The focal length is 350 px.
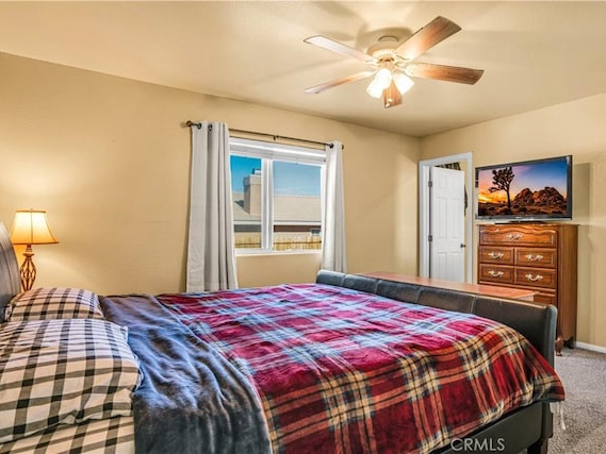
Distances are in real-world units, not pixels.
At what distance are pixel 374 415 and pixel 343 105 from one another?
337cm

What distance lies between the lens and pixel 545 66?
2.94m

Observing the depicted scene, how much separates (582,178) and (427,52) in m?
2.32

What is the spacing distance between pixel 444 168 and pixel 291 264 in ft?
9.99

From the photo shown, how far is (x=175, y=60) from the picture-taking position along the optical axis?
2.81 m

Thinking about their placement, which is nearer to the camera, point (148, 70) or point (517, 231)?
point (148, 70)

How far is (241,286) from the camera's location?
3.76 meters

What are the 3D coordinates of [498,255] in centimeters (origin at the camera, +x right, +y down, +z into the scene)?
(216, 32, 389)

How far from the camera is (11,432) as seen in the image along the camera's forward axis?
2.49 feet

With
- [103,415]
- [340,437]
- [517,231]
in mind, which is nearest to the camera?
[103,415]

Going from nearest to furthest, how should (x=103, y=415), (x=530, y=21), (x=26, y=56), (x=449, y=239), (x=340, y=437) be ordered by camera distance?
1. (x=103, y=415)
2. (x=340, y=437)
3. (x=530, y=21)
4. (x=26, y=56)
5. (x=449, y=239)

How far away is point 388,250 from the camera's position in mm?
4904

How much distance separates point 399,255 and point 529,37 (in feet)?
10.1

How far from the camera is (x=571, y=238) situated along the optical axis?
3587 millimetres

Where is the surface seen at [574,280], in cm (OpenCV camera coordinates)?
(279, 55, 365)

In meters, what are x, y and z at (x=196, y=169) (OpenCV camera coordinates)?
(-1.06, -0.57, 3.44)

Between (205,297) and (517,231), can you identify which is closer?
(205,297)

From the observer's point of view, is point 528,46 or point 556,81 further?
point 556,81

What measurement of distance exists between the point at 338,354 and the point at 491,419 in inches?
28.0

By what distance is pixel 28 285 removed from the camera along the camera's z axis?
2612mm

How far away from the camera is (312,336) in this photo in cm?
155

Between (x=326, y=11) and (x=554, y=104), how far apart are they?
3061 millimetres

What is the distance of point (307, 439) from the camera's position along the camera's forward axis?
1.02 metres
